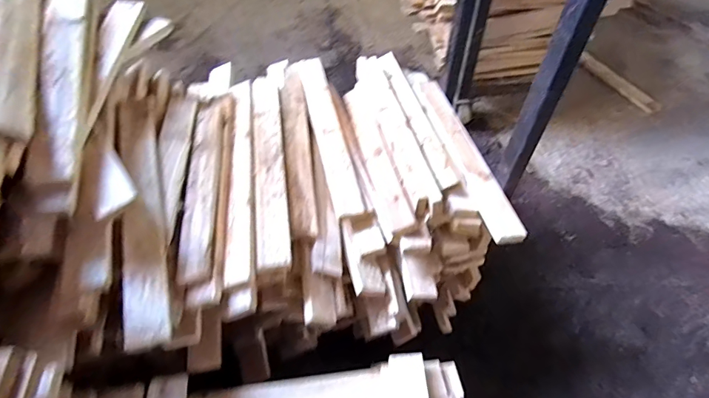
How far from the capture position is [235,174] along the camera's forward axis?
764 millimetres

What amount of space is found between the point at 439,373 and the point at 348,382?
0.151 metres

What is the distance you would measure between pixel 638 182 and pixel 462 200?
108.1 cm

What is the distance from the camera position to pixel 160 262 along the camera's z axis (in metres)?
0.610

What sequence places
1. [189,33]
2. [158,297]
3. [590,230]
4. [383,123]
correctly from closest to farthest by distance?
[158,297]
[383,123]
[590,230]
[189,33]

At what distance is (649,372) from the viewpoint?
109.0 cm

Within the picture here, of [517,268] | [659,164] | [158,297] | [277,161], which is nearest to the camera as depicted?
[158,297]

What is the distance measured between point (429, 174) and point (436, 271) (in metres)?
0.199

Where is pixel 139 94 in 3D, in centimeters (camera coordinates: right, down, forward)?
(-42.9, -20.9, 82.5)

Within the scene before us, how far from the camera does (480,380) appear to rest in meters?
1.070

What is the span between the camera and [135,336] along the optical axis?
20.82 inches

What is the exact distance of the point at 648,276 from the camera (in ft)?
4.190

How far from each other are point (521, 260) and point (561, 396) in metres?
0.373

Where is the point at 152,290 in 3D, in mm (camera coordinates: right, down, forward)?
(-282, 128, 578)

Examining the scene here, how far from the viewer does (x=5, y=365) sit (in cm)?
39.7

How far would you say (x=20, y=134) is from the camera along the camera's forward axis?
1.680ft

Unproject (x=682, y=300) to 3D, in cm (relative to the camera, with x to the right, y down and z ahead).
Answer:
(98.3, 30.5, 123.9)

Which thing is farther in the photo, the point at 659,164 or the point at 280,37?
the point at 280,37

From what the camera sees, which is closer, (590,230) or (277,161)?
(277,161)

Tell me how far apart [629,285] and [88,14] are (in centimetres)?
151.1

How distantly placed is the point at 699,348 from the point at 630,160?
27.86 inches

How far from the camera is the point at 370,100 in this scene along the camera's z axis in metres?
0.990

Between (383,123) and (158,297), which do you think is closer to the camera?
(158,297)
